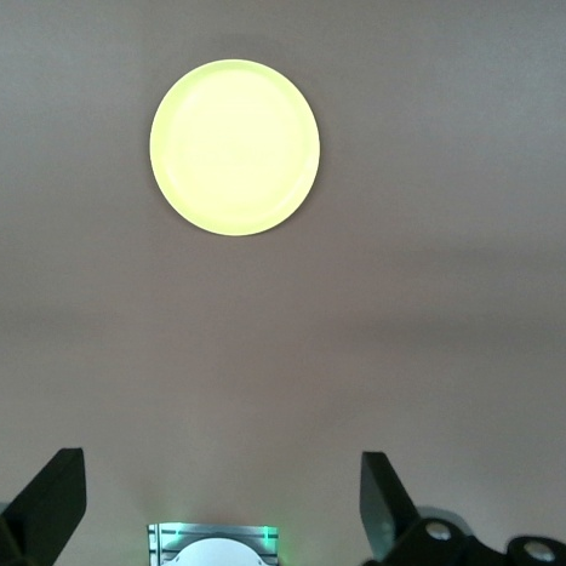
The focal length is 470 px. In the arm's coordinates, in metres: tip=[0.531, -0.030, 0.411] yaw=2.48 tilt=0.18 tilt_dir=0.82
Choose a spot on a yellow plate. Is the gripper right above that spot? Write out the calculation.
Yellow plate: pixel (235, 142)
Going straight down, the gripper lands at: (251, 241)
Offset right in the image ≈ -0.015 m
Offset up in the image ≈ 0.112 m
Image right, in the arm's axes = (cos(yaw), sin(yaw)) = (cos(2.48), sin(2.48)) = (-0.789, 0.614)
Image up, in the arm's axes = (-sin(yaw), cos(yaw)) = (-0.614, -0.789)
Move = offset right × image right + offset up × image up = -0.015 × (-0.789, 0.614) + 0.112 × (-0.614, -0.789) = (-0.057, -0.098) m
Goal = tip + move = (0.531, -0.030) + (-0.057, -0.098) = (0.474, -0.128) m
Distance to move = √((-0.057)² + (-0.098)²) = 0.113 m
Lined up (within 0.02 m)? 0.113 ≥ 0.02, so no
